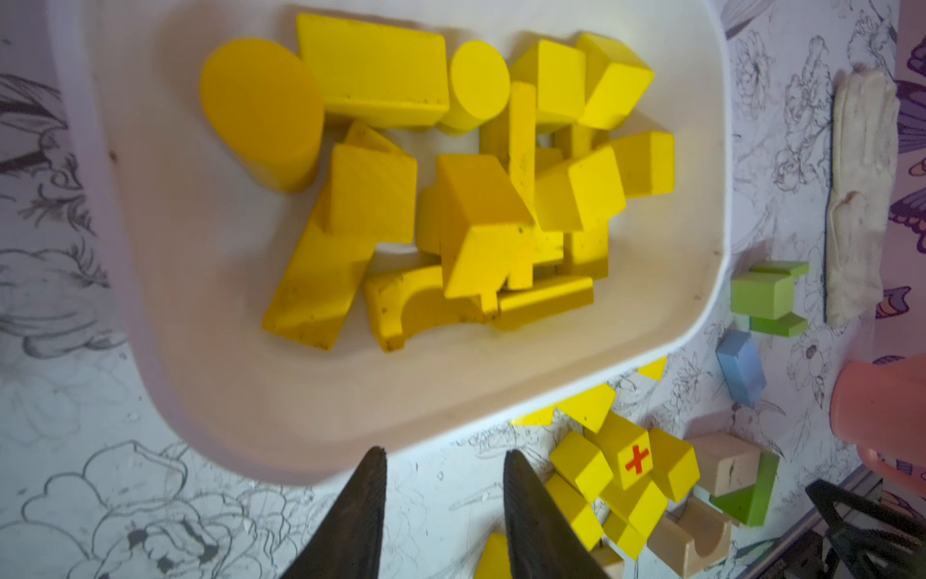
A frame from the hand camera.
If paper is unrolled rightward across the image from beyond both, which of the yellow block near (258, 89) or the blue block near (738, 352) vanishes under it second?
Answer:
the blue block
Would pushing the yellow block near (258, 89) toward the red cross near (638, 455) send it rightward in this image?
Answer:
yes
Which of the yellow block near (258, 89) or the blue block near (738, 352) would a wiper moving downward from the image's top border reach sooner?
Answer:
the yellow block
If you faced the camera, which of your ears, right or left, would be nearer to the blue block near (738, 352)?
Answer:
left
